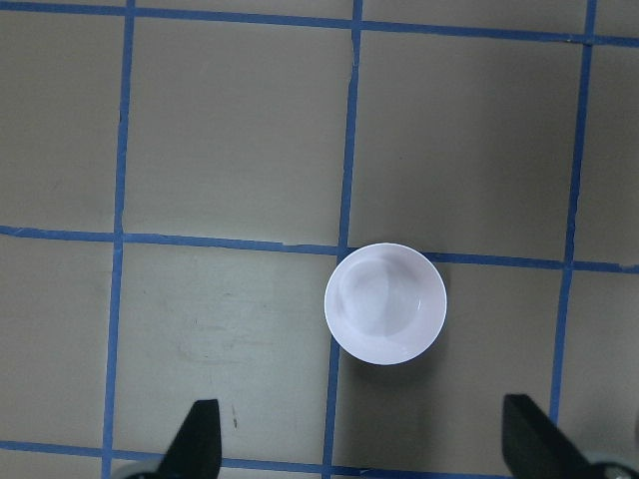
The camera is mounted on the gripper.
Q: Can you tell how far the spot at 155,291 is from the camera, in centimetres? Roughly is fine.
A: 51 centimetres.
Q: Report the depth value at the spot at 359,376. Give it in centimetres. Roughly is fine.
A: I'd say 51 centimetres.
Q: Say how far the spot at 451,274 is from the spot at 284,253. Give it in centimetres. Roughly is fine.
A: My estimate is 18 centimetres.
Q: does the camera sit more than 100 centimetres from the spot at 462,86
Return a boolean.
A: false
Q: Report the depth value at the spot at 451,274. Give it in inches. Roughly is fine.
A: About 20 inches.
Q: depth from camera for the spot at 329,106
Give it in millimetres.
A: Its depth is about 492 millimetres.
